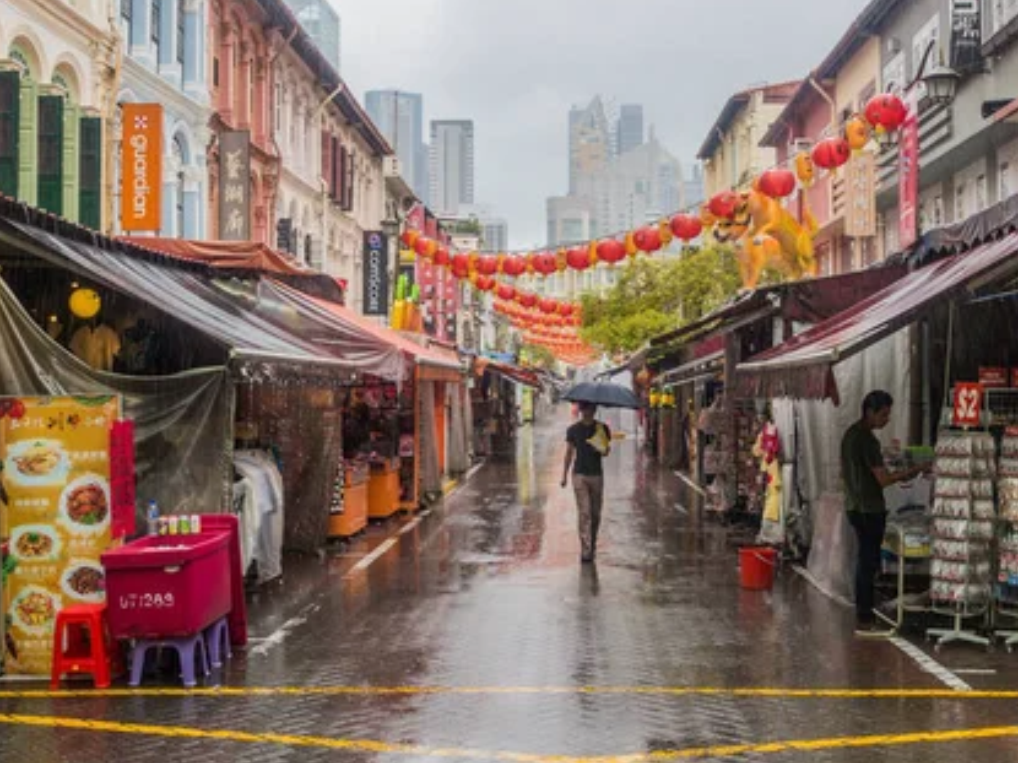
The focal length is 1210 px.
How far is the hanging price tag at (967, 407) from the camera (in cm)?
953.1
